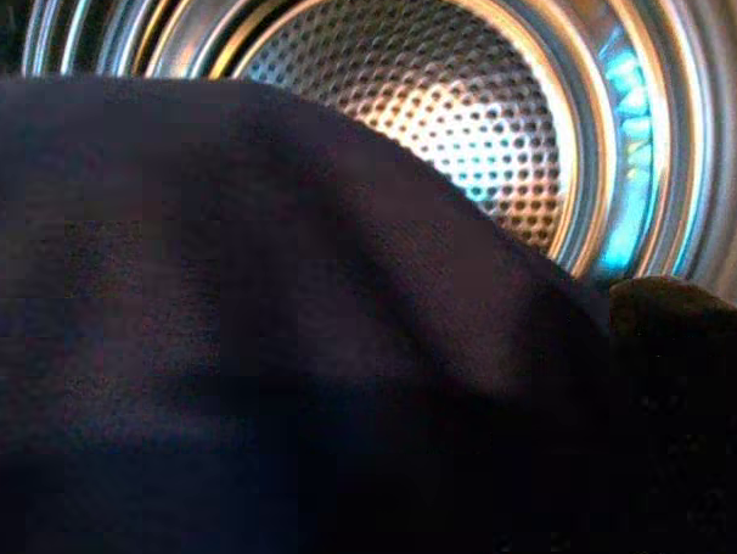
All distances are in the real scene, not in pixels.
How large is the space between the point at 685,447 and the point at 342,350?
0.168 ft

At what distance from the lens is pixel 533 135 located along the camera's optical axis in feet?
1.26

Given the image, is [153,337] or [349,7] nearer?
[153,337]

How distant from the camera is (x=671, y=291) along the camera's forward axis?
0.08 meters

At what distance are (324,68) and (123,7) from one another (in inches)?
6.52

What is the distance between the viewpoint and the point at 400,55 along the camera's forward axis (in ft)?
1.31

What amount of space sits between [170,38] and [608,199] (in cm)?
37.4

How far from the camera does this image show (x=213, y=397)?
2.54 inches

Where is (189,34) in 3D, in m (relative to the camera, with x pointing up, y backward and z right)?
(0.202, -0.409, -0.150)

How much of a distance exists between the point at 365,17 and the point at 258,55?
0.322 ft

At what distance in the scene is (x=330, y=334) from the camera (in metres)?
0.07

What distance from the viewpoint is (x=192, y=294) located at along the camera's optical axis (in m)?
0.07

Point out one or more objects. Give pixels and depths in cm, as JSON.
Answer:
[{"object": "perforated steel drum", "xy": [473, 122], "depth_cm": 39.3}]

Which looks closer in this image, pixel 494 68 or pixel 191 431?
pixel 191 431

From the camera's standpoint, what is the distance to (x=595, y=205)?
36.5 cm

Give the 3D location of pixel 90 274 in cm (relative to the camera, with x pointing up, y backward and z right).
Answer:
(0.0, -6.7, -3.8)

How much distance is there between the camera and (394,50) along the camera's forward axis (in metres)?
0.40

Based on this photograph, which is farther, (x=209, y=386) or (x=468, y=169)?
(x=468, y=169)
